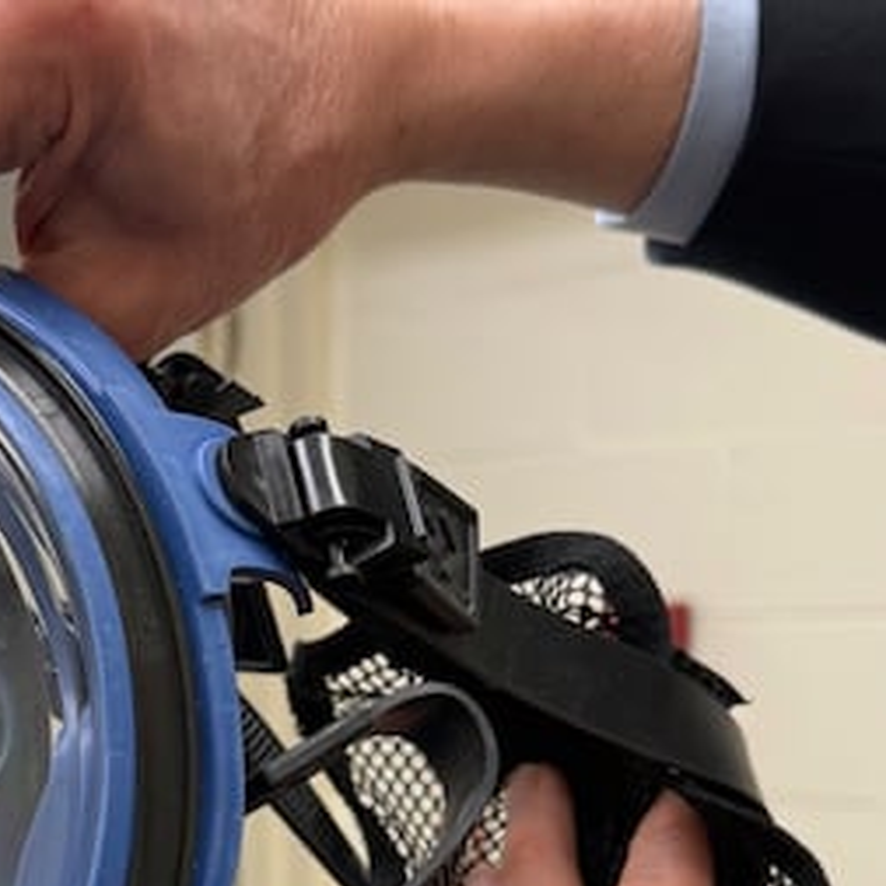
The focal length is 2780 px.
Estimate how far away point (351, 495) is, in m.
0.46
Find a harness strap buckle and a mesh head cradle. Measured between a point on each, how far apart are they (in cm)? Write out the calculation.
Harness strap buckle: at (358, 516), depth ≈ 46.5 cm
Mesh head cradle: at (607, 817), depth ≈ 53.8 cm
Gap in the image plane ≈ 7.4 cm
Depth gap = 53.8 - 46.5 = 7.3 cm
Distance = √(gap in the image plane² + depth gap²) = √(7.4² + 7.3²) = 10.4 cm
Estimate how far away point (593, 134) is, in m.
0.59
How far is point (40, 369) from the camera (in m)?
0.48
